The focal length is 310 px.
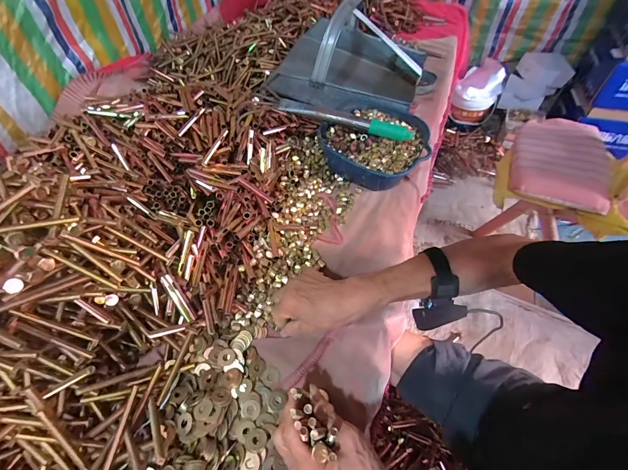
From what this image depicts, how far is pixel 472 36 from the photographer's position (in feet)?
4.548

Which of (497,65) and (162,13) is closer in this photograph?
(162,13)

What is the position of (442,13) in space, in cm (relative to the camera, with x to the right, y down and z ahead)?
(51.5, -88.4, 123.9)

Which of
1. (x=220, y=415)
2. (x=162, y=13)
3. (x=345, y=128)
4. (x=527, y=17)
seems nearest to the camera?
(x=220, y=415)

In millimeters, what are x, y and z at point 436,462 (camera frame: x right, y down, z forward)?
(264, 490, 668)

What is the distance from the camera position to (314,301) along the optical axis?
1.340ft

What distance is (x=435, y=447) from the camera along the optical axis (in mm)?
677

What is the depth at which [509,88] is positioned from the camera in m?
1.438

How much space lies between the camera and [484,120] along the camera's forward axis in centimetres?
148.0

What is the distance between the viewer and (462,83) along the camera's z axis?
1.462m

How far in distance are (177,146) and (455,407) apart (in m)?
0.730

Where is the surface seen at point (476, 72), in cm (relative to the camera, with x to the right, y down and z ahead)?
(78.6, -78.4, 149.5)

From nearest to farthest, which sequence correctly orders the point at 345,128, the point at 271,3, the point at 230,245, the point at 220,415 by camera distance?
the point at 220,415, the point at 230,245, the point at 345,128, the point at 271,3

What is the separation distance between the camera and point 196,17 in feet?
3.960

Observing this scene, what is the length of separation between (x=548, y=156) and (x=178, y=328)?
109.5 centimetres

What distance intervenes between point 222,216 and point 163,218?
4.14 inches

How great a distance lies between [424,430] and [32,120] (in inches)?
49.03

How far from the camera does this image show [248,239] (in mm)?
537

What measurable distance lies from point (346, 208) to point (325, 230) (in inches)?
2.78

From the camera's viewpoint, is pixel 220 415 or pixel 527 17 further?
pixel 527 17

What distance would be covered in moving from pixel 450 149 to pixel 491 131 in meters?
0.400

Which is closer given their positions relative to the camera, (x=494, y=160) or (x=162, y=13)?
(x=162, y=13)

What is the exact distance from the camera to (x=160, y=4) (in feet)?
3.463
